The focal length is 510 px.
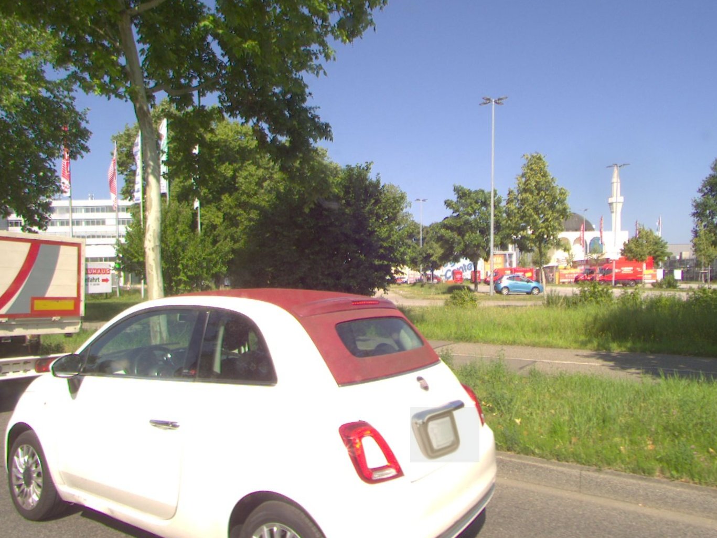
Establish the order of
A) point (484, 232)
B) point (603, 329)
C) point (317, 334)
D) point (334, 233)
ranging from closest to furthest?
1. point (317, 334)
2. point (603, 329)
3. point (334, 233)
4. point (484, 232)

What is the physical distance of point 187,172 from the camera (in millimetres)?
14206

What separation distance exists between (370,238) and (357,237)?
1266mm

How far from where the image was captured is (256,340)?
2483 mm

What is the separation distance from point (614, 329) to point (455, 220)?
27390 mm

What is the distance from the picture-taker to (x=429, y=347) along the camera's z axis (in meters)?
3.09

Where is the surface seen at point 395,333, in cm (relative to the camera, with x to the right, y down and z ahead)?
(22, 36, 302)

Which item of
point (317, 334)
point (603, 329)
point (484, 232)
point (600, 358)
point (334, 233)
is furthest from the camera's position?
point (484, 232)

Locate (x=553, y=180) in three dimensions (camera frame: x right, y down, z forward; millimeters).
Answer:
(7967, -3466, 20938)

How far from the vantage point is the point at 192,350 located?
3.05m

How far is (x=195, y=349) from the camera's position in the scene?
119 inches

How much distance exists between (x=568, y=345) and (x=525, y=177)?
11.6 meters

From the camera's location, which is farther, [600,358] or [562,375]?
[600,358]

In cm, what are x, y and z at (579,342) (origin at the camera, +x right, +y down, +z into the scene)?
(508, 162, 1157)

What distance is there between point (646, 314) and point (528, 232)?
9.38m

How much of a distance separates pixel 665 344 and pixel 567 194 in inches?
443

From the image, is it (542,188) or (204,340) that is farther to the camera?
(542,188)

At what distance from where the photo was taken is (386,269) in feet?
58.9

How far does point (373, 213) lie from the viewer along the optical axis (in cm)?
1752

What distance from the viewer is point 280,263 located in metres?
16.9

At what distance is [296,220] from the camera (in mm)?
15756

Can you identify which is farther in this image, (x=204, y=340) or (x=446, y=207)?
(x=446, y=207)

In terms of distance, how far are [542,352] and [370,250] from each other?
741 centimetres
